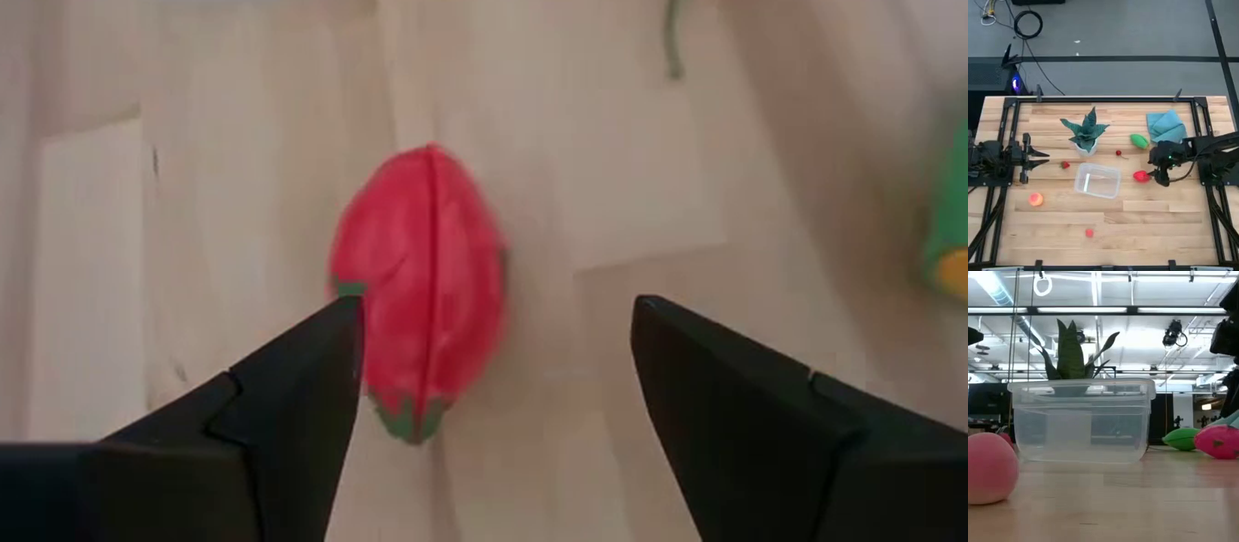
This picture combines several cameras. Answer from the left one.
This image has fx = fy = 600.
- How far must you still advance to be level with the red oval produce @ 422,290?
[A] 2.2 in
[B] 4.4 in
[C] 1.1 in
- [C]
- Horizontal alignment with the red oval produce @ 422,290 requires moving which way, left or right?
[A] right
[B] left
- [B]
